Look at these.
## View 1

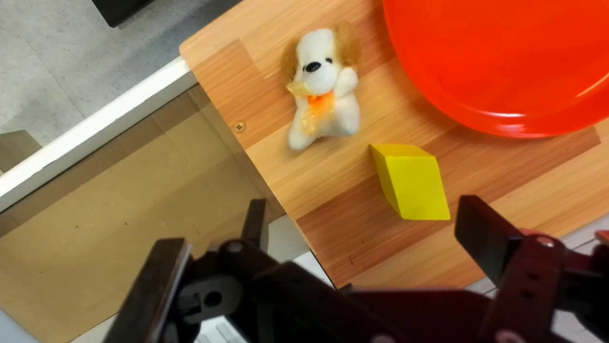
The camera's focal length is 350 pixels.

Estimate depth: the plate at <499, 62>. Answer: Approximately 195 mm
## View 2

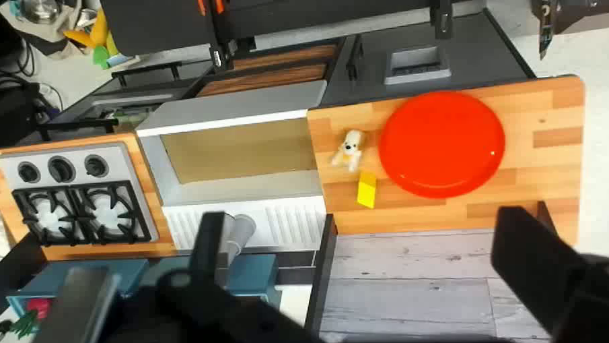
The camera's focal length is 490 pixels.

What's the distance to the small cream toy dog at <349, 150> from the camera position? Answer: Approximately 794 mm
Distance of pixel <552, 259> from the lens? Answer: Approximately 132 mm
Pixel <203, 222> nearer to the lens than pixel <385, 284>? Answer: Yep
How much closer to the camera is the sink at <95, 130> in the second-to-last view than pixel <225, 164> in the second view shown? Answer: 771 mm
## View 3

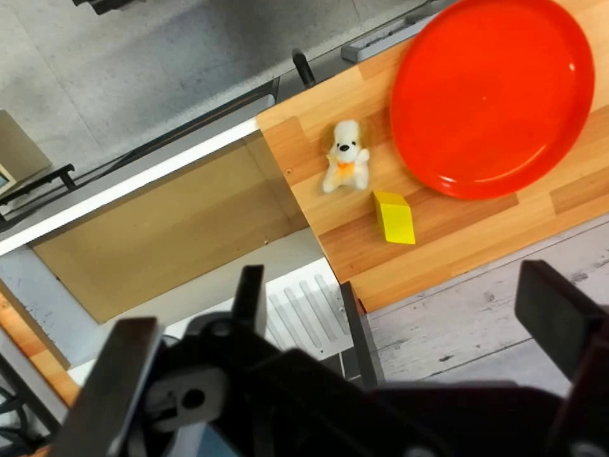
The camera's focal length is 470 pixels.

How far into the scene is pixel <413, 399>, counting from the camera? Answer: Approximately 92 mm
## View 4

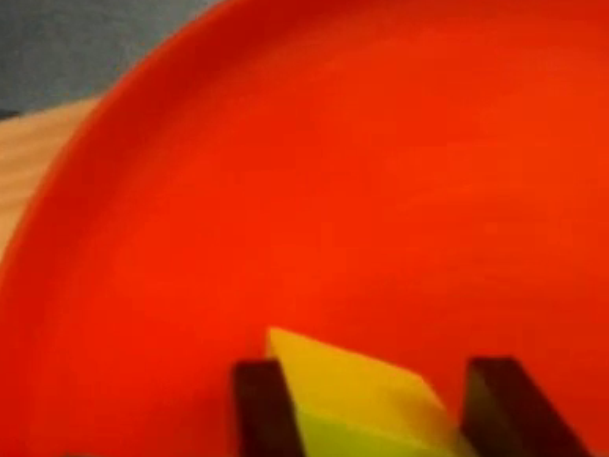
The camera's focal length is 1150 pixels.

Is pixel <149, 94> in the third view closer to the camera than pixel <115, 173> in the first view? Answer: Nope
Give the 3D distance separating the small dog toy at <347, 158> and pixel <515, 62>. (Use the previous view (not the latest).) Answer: Approximately 165 mm
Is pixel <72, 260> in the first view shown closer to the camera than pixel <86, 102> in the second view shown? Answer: Yep
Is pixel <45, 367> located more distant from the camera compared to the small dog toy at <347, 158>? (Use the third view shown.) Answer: Yep
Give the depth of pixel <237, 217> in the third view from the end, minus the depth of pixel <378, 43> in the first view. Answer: 723 mm
